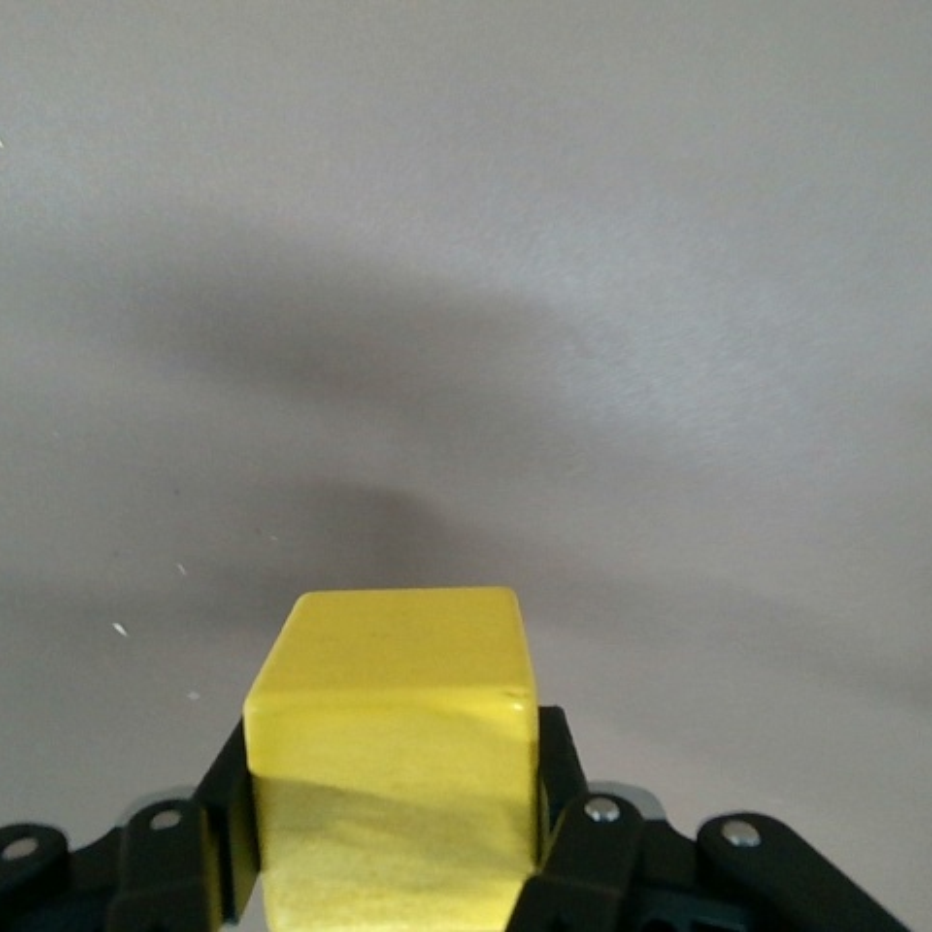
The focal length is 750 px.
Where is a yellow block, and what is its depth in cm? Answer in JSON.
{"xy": [391, 703], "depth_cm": 13.1}
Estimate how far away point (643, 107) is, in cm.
23.1
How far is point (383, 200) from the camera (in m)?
0.240
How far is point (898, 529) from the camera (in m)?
0.253
